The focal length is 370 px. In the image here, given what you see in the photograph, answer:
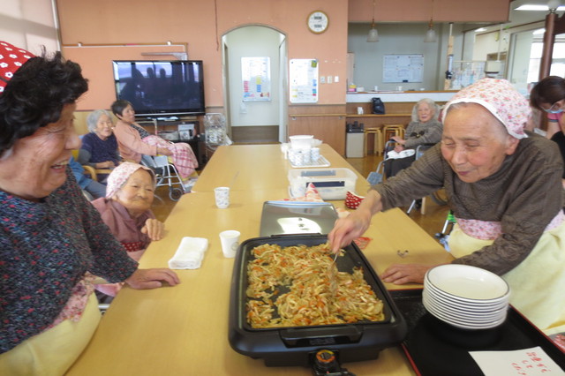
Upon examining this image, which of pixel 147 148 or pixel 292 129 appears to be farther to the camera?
pixel 292 129

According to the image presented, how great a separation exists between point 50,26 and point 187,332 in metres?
7.13

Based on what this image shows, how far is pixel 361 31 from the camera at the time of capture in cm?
909

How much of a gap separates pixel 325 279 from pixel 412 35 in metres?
9.61

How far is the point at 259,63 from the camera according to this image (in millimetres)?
9641

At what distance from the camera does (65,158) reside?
901 millimetres

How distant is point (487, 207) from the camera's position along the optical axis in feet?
4.27

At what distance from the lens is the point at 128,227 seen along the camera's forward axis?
1870 mm

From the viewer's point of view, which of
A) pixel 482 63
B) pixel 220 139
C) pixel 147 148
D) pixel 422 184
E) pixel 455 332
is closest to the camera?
pixel 455 332

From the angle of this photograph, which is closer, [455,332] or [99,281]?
[455,332]

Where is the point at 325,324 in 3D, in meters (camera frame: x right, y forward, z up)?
(0.10, 0.90, -0.33)

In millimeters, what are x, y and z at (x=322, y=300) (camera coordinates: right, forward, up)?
(110, 1012, -307)

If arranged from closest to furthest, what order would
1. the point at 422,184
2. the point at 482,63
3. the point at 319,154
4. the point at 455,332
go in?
1. the point at 455,332
2. the point at 422,184
3. the point at 319,154
4. the point at 482,63

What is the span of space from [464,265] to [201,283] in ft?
2.76

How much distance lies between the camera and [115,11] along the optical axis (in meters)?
6.48

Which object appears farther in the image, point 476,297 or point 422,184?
point 422,184

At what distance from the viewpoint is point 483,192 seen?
1.28 metres

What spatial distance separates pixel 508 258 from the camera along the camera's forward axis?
1.18 m

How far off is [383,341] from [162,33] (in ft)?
22.9

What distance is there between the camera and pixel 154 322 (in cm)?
105

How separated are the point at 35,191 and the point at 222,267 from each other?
0.68 meters

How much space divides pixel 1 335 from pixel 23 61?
614 millimetres

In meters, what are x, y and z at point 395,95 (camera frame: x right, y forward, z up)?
(2.41, 7.88, 1.96)
